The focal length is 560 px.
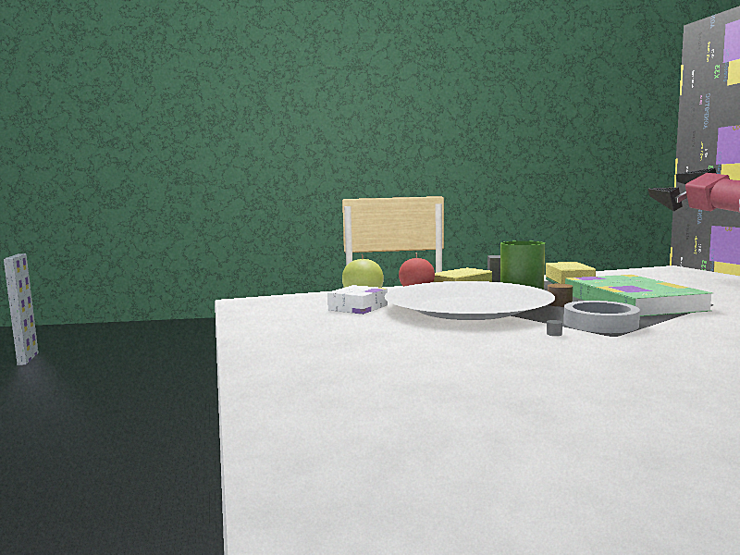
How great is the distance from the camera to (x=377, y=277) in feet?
3.298

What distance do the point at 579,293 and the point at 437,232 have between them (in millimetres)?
1403

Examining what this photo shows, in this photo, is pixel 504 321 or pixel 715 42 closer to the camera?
pixel 504 321

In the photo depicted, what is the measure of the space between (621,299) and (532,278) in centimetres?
19.2

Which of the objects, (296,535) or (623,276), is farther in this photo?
(623,276)

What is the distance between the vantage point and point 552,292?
913 millimetres

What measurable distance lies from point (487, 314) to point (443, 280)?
288 millimetres

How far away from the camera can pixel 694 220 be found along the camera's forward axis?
1.255m

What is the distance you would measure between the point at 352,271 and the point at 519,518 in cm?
69.0

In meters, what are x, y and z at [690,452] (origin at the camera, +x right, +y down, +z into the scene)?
(0.236, 0.129, 0.414)

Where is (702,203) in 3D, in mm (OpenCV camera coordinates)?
(618, -138, 1045)

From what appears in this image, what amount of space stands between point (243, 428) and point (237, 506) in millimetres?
121

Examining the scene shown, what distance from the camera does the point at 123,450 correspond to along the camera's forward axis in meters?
1.990

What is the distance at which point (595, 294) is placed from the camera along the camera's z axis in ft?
3.028

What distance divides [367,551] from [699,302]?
74.2 centimetres

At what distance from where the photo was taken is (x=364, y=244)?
2349 mm

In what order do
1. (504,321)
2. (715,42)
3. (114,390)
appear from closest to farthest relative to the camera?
(504,321), (715,42), (114,390)

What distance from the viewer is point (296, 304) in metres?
0.984

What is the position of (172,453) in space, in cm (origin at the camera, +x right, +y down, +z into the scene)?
(-68.5, 61.2, 195.2)

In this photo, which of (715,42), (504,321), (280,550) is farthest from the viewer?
(715,42)

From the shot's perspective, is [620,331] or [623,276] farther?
[623,276]

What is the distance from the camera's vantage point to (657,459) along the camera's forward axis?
1.332 ft

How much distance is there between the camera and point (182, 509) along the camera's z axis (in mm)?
1608
